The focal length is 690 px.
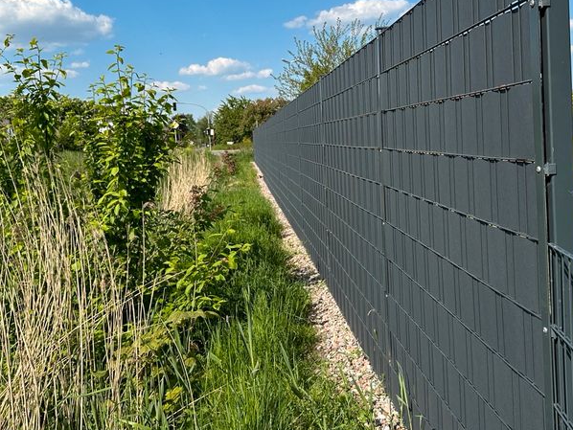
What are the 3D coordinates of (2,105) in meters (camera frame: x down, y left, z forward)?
(-0.73, 1.91, 4.69)

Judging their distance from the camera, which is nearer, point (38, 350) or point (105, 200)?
point (38, 350)

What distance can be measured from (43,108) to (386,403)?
3.00 m

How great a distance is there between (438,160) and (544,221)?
99 cm

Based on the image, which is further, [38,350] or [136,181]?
[136,181]

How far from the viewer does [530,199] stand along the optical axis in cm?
173

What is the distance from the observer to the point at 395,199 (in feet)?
11.6

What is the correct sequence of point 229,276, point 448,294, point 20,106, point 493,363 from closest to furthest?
point 493,363, point 448,294, point 20,106, point 229,276

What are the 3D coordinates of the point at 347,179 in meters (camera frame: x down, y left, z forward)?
(-0.27, -0.46, 5.18)

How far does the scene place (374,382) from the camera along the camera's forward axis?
14.5 ft

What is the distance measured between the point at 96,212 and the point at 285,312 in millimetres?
1498

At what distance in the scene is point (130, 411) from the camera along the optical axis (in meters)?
3.12

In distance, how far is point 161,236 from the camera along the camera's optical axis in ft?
16.5

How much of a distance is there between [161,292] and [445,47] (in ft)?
9.71

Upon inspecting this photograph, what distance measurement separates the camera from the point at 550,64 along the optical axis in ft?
5.43

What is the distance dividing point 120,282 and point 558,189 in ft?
11.1

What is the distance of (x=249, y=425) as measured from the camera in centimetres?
309

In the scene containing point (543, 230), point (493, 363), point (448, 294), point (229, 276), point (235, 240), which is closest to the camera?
point (543, 230)

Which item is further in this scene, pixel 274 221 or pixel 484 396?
pixel 274 221

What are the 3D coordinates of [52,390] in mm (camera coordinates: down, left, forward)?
(814, 1090, 3300)

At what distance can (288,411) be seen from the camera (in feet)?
11.3

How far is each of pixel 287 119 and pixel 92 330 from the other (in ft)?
28.4

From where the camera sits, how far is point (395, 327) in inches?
150
